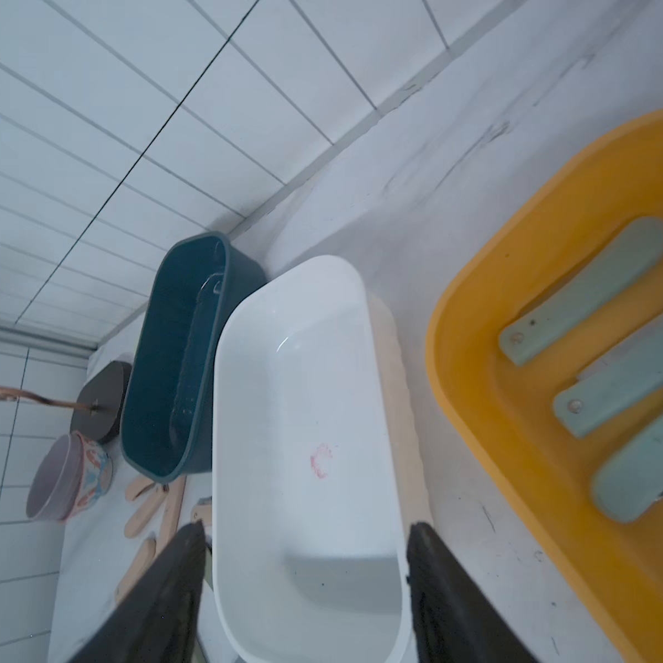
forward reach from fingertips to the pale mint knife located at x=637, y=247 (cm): 12.9
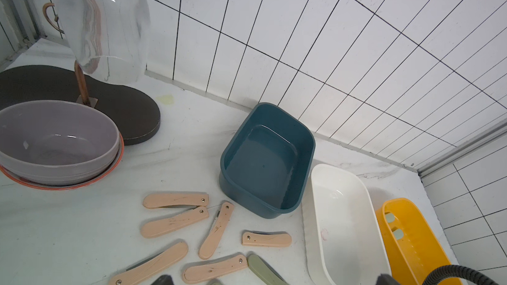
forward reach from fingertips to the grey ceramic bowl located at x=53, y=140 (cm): 20.0
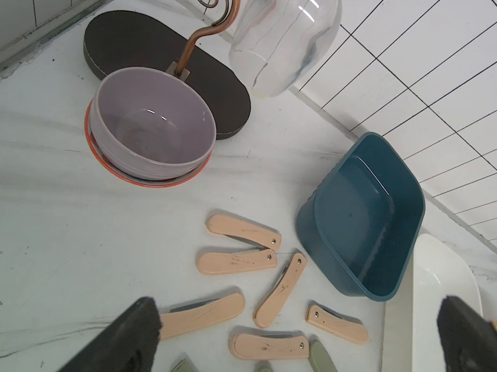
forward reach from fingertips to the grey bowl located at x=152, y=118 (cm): 23.6
